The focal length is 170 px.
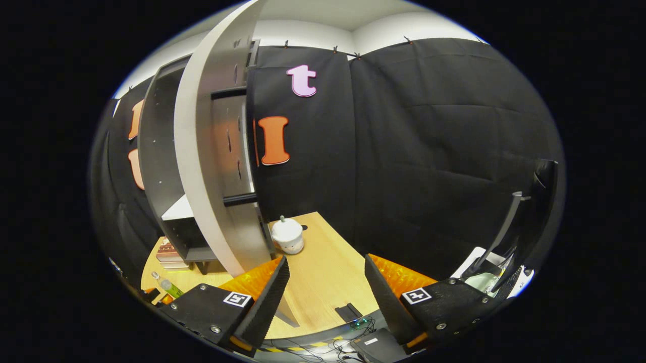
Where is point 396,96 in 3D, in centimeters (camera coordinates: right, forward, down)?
(42.5, 74.1, -59.2)

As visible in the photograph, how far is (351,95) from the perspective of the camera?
102.1 cm

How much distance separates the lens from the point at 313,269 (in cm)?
57.7

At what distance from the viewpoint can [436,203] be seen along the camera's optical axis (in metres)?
0.645

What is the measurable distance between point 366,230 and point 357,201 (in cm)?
26.3

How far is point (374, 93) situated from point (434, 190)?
77.6 cm

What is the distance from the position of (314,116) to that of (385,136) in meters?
0.472

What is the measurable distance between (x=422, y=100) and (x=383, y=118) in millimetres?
304

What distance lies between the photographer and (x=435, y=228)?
2.127ft

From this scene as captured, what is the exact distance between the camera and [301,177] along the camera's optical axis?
102.3 cm

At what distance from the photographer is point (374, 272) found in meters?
0.107

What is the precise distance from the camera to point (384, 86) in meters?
0.792

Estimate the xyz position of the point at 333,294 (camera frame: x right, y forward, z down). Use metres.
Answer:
(0.034, 0.436, 0.429)

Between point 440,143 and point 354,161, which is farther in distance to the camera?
point 354,161

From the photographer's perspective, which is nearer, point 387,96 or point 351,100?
point 387,96

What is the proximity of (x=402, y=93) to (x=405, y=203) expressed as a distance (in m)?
0.724

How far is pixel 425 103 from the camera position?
592mm

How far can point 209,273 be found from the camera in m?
0.441

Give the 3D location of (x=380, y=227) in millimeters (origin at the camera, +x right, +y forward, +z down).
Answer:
(388, 1020, 328)

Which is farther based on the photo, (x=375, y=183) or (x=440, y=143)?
(x=375, y=183)

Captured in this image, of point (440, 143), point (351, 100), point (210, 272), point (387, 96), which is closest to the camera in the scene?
point (210, 272)

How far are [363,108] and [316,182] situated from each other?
67.6 cm

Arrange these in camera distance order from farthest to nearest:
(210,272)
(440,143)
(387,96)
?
(387,96), (440,143), (210,272)
